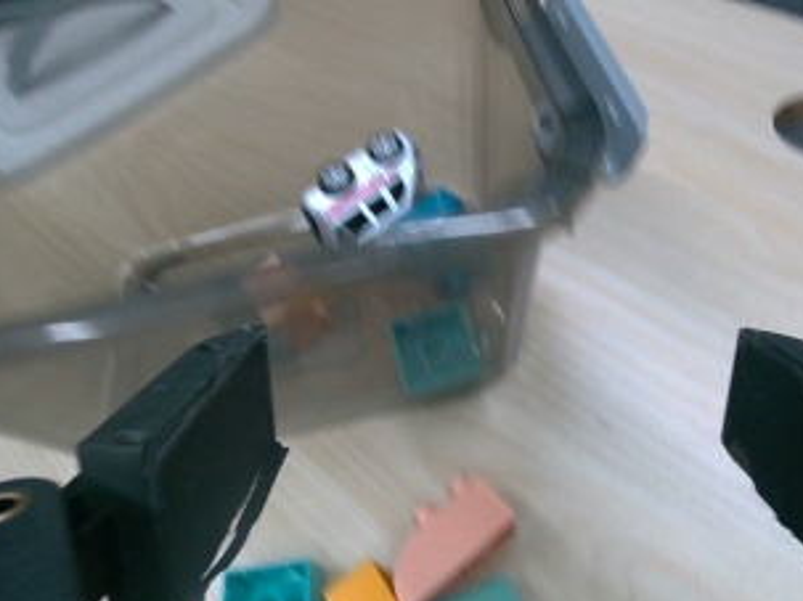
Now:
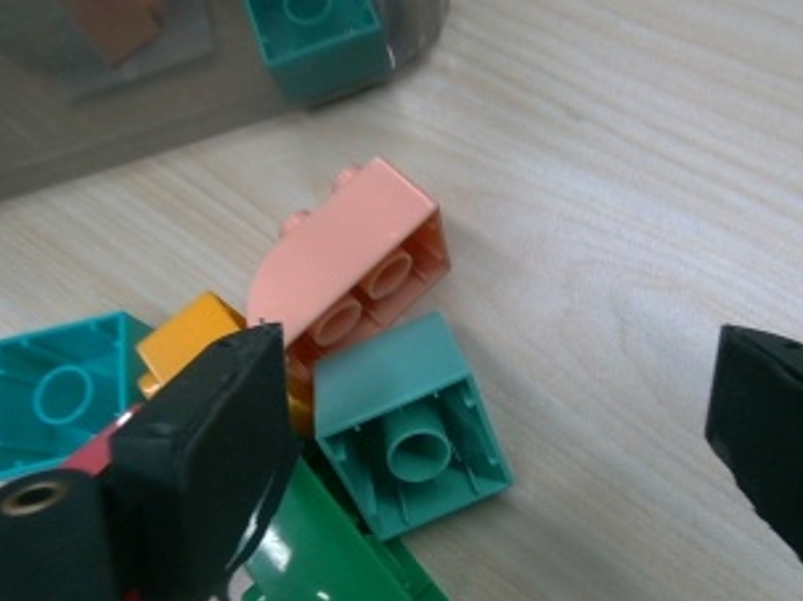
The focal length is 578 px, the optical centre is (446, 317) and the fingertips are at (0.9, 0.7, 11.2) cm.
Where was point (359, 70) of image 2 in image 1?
[461, 385]
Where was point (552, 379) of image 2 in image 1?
out of view
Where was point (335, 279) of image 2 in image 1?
[449, 560]
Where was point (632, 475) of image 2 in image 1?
out of view
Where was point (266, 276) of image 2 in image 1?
[407, 555]
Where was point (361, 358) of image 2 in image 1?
out of view
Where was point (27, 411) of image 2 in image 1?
out of view
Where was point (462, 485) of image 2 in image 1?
out of view
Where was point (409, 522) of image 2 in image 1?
out of view
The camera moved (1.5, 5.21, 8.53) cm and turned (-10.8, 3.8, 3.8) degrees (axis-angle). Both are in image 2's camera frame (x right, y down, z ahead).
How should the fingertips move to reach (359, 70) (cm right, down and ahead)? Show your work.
Same point in image 1: (461, 385)
Lens distortion: small
Without the rotation = (461, 385) rotated by (10.8, -3.8, -3.8) degrees = (423, 276)
Shift in y = 276 - 70 = 206 px
Pixels from centre = 276 - 317 = -41 px
Depth = (focal length * move down - pixels from centre * move ahead) / shift = (578 * 5.21 - (-41) * 8.53) / 206 = (3011.38 - (-349.73)) / 206 = 3361.11 / 206 = 16.3 cm
Right of the camera = (x - centre x) * depth / focal length = (359 - 446) * 16.3 / 578 = -2.5 cm
Down from the camera = (y - centre y) * depth / focal length = (70 - 317) * 16.3 / 578 = -7.0 cm
Offset = (right, down, depth) - fingertips = (-2.5, -7.0, 16.3) - (0.9, 0.7, 11.2) = (-3.4, -7.7, 5.1) cm
Between the fingers? no
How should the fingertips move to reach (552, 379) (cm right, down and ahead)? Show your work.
Same point in image 1: out of view, so can't triangulate
Depth ≈ 13.9 cm
Right of the camera = (x - centre x) * depth / focal length = (552 - 446) * 13.9 / 578 = 2.5 cm
Down from the camera = (y - centre y) * depth / focal length = (379 - 317) * 13.9 / 578 = 1.5 cm
Offset = (right, down, depth) - fingertips = (2.5, 1.5, 13.9) - (0.9, 0.7, 11.2) = (1.6, 0.8, 2.7) cm
Between the fingers? no
